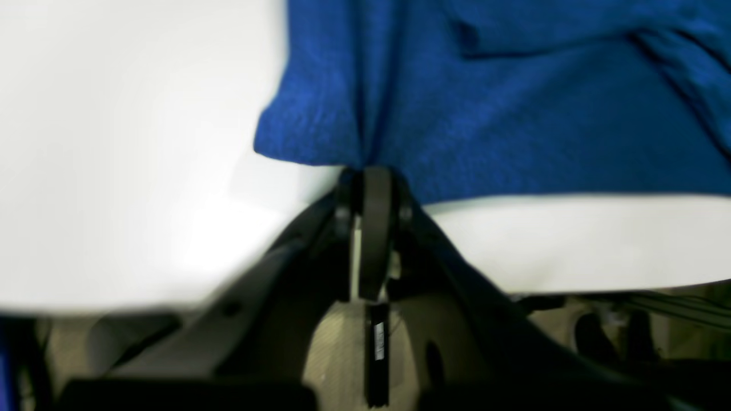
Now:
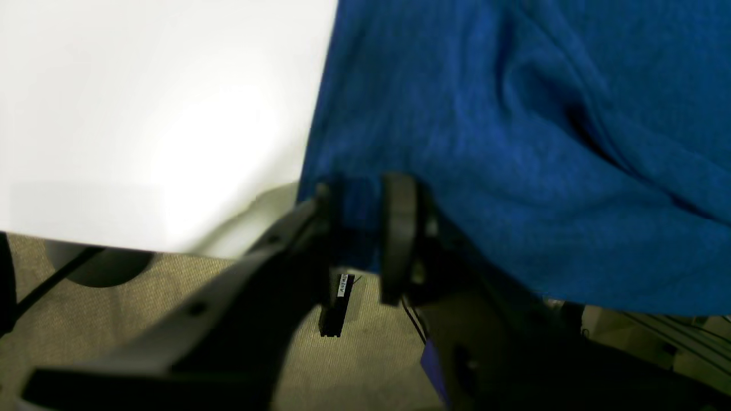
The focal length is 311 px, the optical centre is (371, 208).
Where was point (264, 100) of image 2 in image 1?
[250, 158]
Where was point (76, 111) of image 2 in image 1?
[98, 195]
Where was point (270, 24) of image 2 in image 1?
[246, 99]
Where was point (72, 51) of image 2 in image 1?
[93, 149]
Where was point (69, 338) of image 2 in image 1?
out of view
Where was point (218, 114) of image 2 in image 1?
[213, 177]
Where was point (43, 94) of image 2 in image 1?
[71, 186]
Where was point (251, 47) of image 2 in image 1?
[234, 119]
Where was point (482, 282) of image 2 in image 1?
on the gripper
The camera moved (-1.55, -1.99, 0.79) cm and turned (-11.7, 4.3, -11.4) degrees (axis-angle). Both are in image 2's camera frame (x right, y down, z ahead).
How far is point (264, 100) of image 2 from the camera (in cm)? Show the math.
Match in image 1: (250, 158)
Lens distortion: small
Without the rotation = (250, 158) rotated by (11.7, -4.3, 11.4) degrees = (234, 59)
Disparity in y = 59 - 100 = -41 px
Pixels from centre = 59 - 208 = -149 px
Depth = (focal length · move down - pixels from centre · move ahead) / disparity = (311 · (-1.99) - (-149) · 0.79) / (-41) = (-618.89 - (-117.71)) / (-41) = -501.18 / (-41) = 12.2 cm
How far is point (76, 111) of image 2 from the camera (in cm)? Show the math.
Match in image 1: (98, 195)
Lens distortion: small
Without the rotation = (98, 195) rotated by (11.7, -4.3, 11.4) degrees = (54, 63)
Disparity in y = 63 - 111 = -48 px
Pixels from centre = 63 - 208 = -145 px
Depth = (focal length · move down - pixels from centre · move ahead) / disparity = (311 · (-1.99) - (-145) · 0.79) / (-48) = (-618.89 - (-114.55)) / (-48) = -504.34 / (-48) = 10.5 cm
